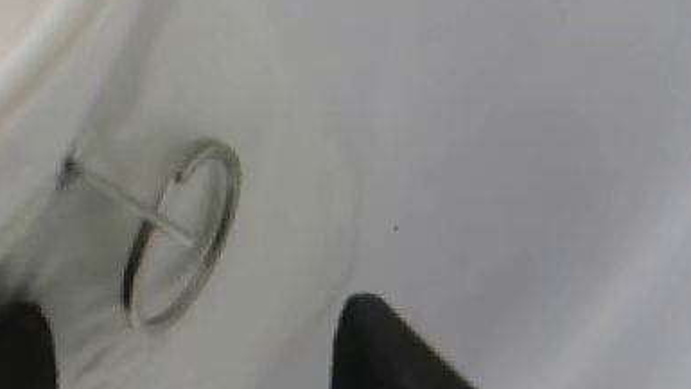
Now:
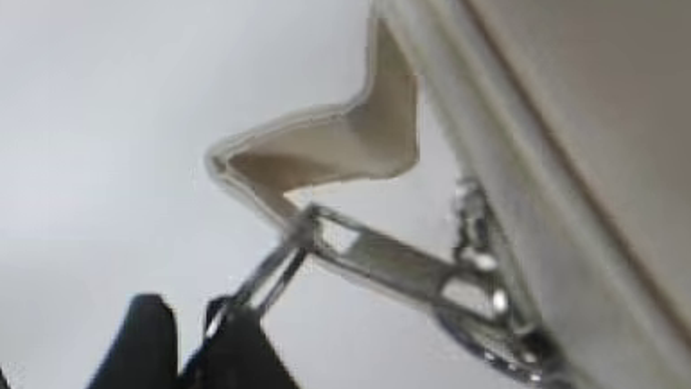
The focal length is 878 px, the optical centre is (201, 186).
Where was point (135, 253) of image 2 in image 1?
out of view
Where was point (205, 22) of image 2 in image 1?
out of view
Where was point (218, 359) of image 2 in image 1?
on the gripper
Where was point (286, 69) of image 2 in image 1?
out of view
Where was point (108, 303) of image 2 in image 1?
out of view
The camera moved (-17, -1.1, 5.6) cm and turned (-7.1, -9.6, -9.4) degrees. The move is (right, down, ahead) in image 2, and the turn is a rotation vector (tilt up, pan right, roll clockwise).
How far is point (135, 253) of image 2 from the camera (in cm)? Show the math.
Same point in image 1: out of view, so can't triangulate
Depth ≈ 27.4 cm
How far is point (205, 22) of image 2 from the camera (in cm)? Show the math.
Same point in image 1: out of view, so can't triangulate
Depth ≈ 28.3 cm
